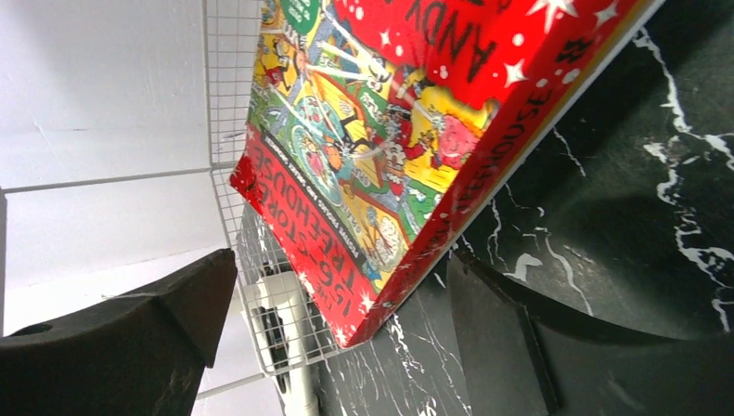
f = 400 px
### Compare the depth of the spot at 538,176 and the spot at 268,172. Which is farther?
the spot at 268,172

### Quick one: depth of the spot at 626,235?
5.0 inches

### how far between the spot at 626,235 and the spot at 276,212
6.8 inches

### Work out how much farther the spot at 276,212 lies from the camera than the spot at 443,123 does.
4.8 inches

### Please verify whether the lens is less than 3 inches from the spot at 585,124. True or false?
false

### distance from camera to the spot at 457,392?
8.8 inches

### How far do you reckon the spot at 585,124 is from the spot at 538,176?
1.0 inches

